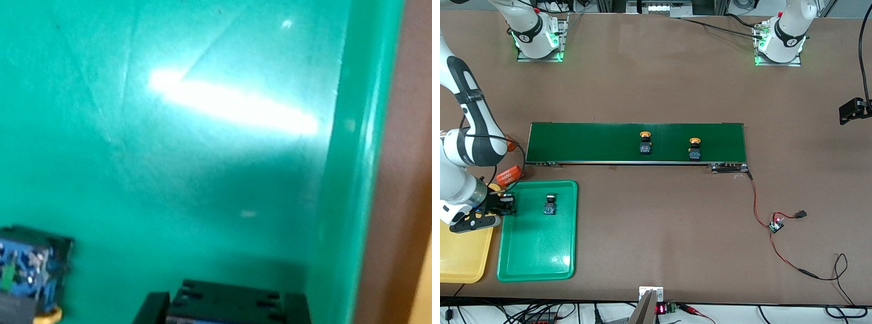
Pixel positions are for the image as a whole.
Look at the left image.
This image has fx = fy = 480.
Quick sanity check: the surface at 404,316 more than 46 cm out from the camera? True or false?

False

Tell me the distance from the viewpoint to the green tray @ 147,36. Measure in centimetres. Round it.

About 24 cm

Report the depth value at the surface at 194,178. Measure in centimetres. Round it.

About 24 cm

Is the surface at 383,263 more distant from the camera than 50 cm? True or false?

False

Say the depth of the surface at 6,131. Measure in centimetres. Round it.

About 25 cm

